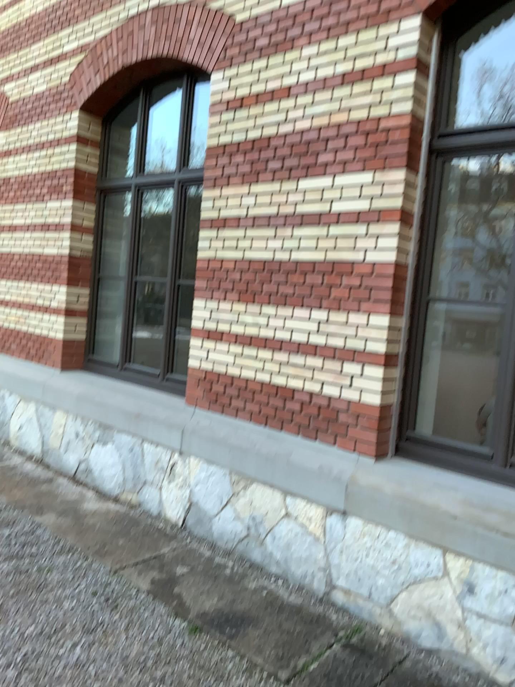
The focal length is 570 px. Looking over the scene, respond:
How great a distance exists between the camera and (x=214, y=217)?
3.92 m

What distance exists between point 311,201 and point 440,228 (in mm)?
769

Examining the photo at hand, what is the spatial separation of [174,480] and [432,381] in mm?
1859

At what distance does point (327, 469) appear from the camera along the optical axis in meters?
3.21

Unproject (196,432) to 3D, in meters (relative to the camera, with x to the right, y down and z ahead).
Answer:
(-0.42, 0.67, 3.94)

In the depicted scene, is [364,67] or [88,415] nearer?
[364,67]

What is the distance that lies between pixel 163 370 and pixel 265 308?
1.60 m

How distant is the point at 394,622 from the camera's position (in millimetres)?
2799

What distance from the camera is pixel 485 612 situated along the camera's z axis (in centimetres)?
257

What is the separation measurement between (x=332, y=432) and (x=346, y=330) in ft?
1.92

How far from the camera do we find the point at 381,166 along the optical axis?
121 inches

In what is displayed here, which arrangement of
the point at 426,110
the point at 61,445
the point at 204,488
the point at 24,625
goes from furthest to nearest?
the point at 61,445 → the point at 204,488 → the point at 426,110 → the point at 24,625

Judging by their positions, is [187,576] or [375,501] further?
[187,576]

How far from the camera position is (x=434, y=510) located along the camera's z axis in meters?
2.78

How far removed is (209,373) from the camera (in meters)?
3.94

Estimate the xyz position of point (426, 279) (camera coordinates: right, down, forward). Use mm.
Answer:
(1016, -340, 3395)

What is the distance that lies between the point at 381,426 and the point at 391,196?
1.25m

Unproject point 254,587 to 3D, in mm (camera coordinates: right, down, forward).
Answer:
(-9, 1373, 3100)

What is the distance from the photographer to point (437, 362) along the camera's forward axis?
3.74m

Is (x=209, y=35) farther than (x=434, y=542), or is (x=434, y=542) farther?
(x=209, y=35)

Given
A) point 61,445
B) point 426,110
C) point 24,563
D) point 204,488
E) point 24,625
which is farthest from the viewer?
point 61,445

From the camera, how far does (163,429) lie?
13.8 feet

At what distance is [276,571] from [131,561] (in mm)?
864
